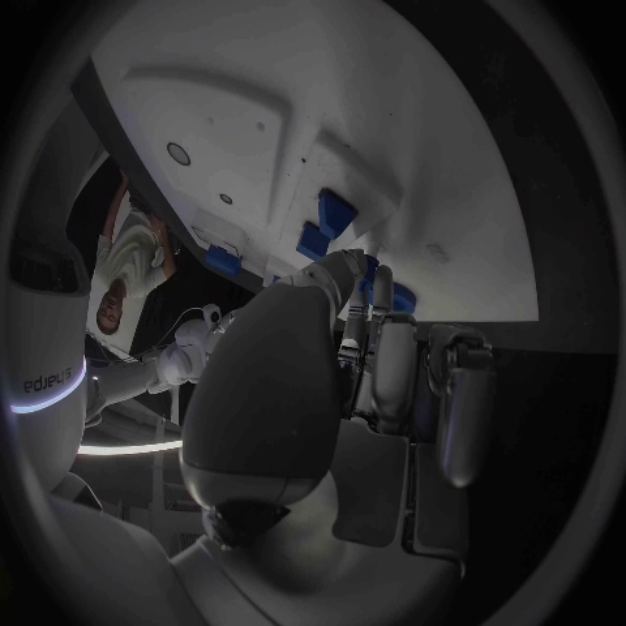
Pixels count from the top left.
Width across the blue block located at <335, 214>, please. (Unit: inches) Leave out the unit.
Answer: 0.7
Range to the blue block located at <335, 214>, in inches? Leave out the unit.
Answer: 3.6
